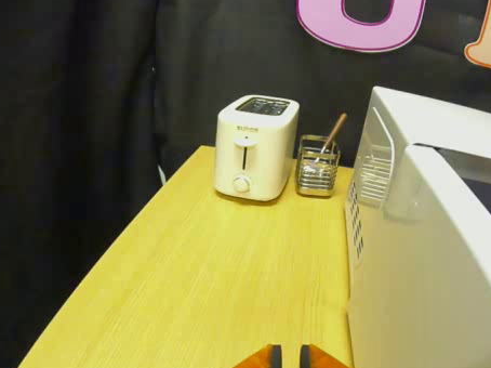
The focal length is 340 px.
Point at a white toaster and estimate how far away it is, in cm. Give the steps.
Location: (257, 121)
Edge pixels: (215, 142), (292, 151)
Size in the image = √((292 − 215)² + (151 − 142)²) = 78 px
Actual size ≈ 12.5 cm
Depth = focal length × actual size ÷ size in the image = 340 × 12.5 ÷ 78 = 54.5 cm
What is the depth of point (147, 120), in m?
0.741
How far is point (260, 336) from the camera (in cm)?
34.5
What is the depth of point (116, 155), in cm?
69.3
